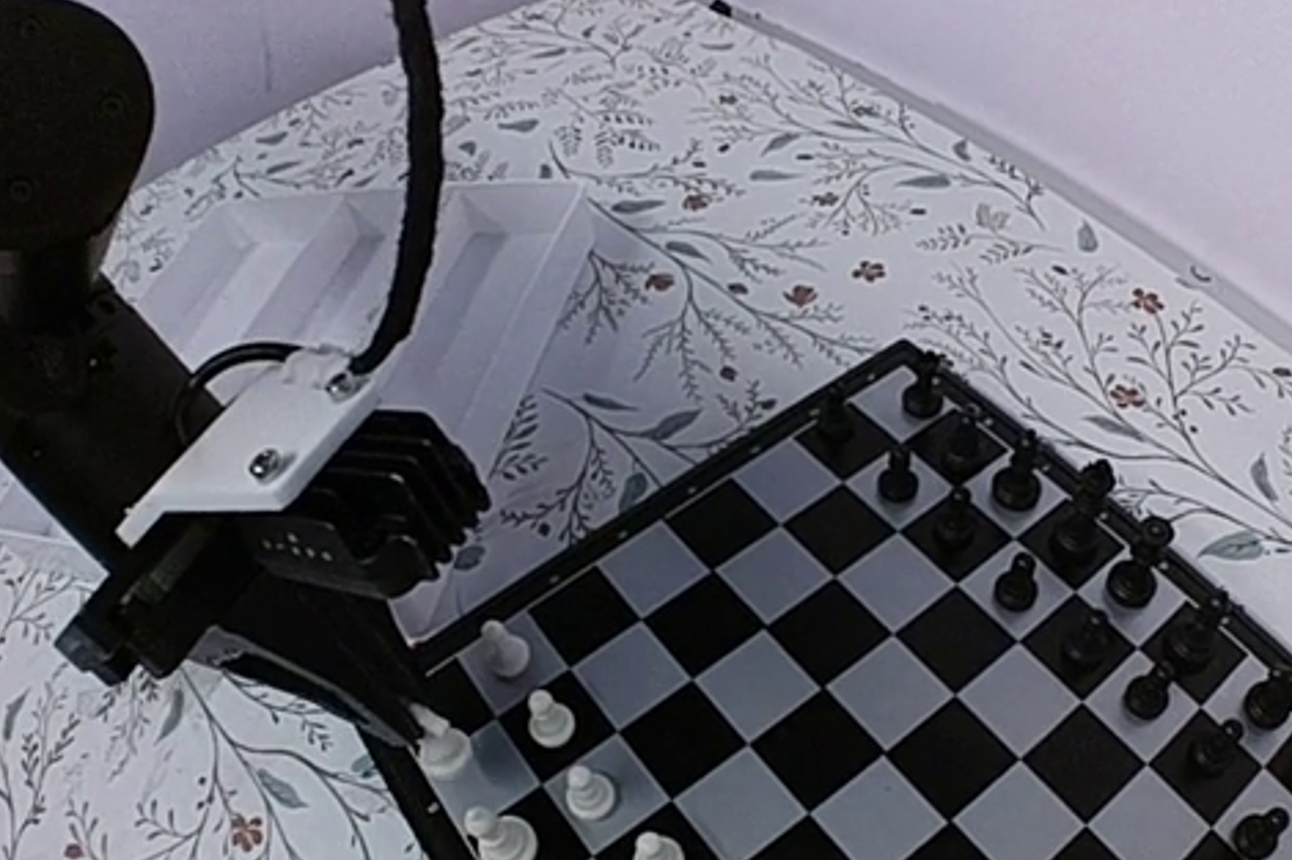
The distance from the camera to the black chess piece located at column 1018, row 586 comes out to 32.5cm.
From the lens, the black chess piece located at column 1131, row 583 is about 32.2cm away.
